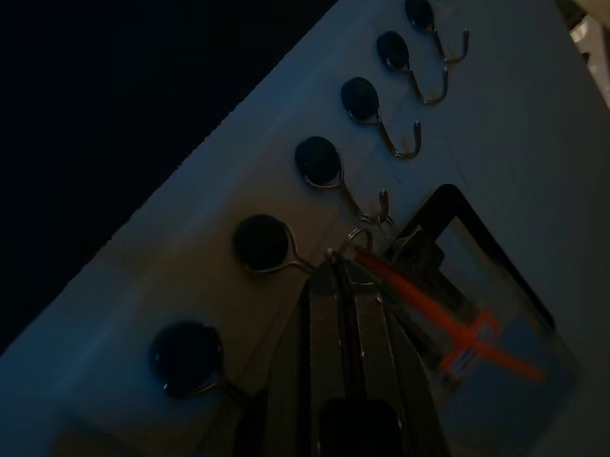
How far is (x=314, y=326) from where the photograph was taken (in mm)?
76

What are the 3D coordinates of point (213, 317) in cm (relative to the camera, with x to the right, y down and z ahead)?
(-2.2, 2.2, 10.1)

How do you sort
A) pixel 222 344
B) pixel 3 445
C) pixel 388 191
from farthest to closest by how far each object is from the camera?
pixel 388 191
pixel 222 344
pixel 3 445

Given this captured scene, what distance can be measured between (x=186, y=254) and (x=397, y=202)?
70 mm

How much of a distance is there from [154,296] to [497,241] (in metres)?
0.12

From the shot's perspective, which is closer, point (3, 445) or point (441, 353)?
point (3, 445)

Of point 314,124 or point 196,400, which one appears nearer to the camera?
point 196,400

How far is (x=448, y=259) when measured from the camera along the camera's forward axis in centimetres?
13.9

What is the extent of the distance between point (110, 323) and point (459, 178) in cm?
12.4

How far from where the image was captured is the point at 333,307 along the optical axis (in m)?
0.08

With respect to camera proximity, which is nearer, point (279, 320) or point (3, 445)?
point (3, 445)

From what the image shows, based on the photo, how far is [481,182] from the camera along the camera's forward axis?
0.16 meters

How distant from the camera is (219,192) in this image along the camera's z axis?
10.7 centimetres

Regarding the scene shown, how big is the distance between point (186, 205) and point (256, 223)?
1.9 cm

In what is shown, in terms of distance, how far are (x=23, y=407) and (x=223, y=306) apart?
43 millimetres

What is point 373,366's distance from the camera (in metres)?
0.07

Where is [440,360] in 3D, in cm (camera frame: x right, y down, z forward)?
(4.1, 4.0, 12.4)

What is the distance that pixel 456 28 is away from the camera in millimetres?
163

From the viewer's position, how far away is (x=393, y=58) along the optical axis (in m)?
0.14

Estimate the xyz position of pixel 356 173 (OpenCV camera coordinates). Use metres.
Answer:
(0.016, -0.017, 0.128)

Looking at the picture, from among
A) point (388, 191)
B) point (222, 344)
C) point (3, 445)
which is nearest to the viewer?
point (3, 445)

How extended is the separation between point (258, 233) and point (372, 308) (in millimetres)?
41

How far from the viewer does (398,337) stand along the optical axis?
0.07 metres
